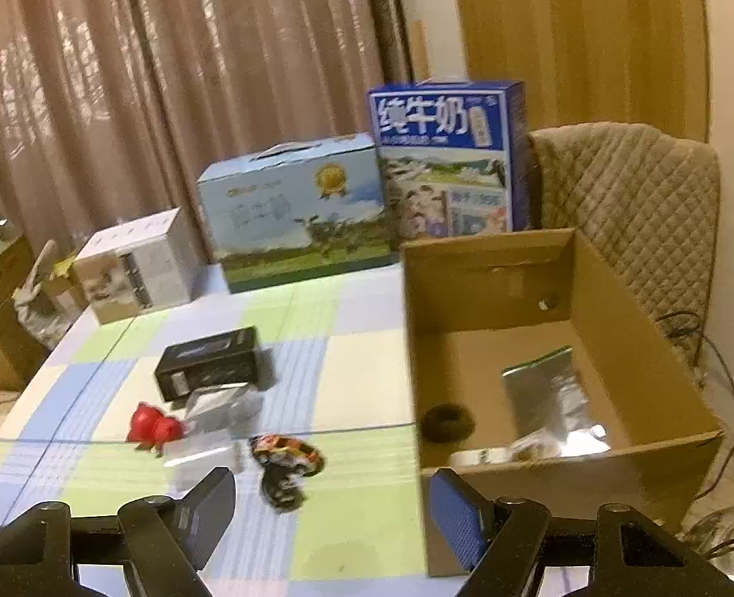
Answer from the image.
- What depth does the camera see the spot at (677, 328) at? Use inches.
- Estimated at 34.3 inches.
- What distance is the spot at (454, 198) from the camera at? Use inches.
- The camera is 29.0 inches from the spot at (454, 198).
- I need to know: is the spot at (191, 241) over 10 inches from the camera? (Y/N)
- Y.
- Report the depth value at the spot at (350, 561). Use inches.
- It's 14.0 inches away.
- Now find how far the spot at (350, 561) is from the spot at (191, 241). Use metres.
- Somewhere around 0.683 metres.
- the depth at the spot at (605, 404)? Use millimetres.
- The depth is 465 millimetres.
